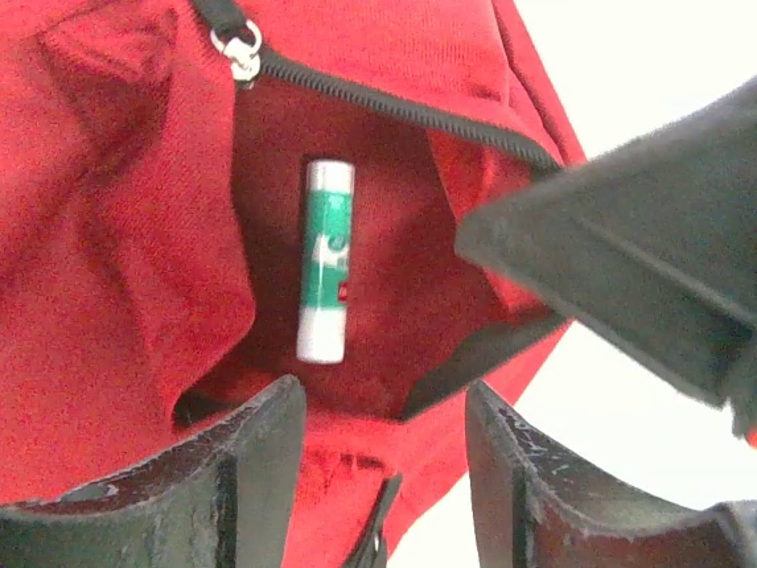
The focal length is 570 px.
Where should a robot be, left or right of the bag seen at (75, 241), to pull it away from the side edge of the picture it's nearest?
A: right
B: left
A
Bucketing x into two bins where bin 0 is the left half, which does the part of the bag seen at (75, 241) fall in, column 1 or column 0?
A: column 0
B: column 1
A
